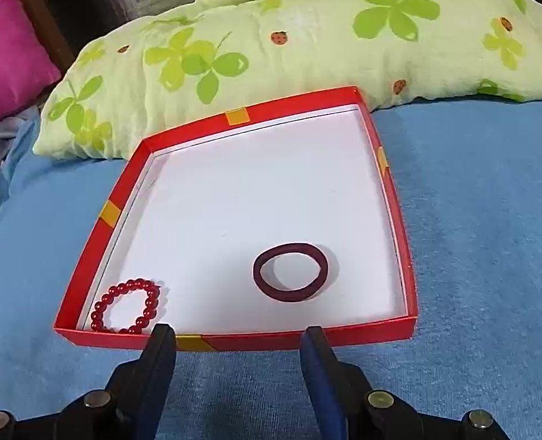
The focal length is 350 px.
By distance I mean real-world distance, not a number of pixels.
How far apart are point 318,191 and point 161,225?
15.0 cm

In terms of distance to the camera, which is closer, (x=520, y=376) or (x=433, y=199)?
(x=520, y=376)

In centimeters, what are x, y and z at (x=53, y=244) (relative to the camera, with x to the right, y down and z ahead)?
(-26.7, 2.8, 37.0)

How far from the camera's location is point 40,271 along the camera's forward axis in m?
0.339

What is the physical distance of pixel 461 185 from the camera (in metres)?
0.264

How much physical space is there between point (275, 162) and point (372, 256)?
145 millimetres

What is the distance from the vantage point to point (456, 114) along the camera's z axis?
333 mm

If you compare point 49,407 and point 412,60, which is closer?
point 49,407

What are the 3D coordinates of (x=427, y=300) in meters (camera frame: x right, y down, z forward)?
(0.102, 0.050, 0.206)

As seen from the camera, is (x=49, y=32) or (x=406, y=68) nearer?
(x=406, y=68)

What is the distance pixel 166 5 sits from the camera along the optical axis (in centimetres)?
87.0

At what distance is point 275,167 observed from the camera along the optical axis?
331mm

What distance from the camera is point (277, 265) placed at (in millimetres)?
251

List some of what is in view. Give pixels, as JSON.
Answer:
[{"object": "red box", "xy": [391, 205]}, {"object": "blue bed", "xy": [541, 296]}, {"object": "red bead bracelet", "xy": [125, 305]}]

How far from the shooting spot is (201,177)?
0.356 metres

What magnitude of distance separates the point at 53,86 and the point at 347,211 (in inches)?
31.04

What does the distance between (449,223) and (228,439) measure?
8.47 inches

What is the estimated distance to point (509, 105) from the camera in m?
0.325
